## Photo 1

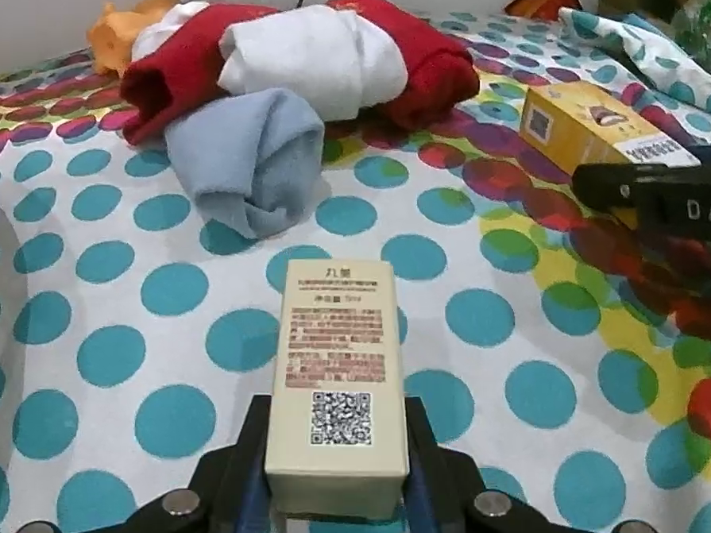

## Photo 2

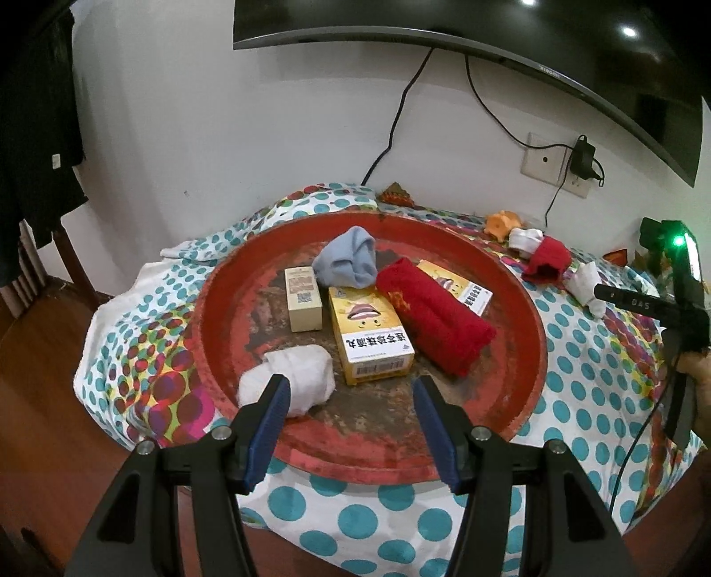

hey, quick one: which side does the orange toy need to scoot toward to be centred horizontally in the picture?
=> Left
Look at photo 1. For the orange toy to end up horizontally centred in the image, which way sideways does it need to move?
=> Right
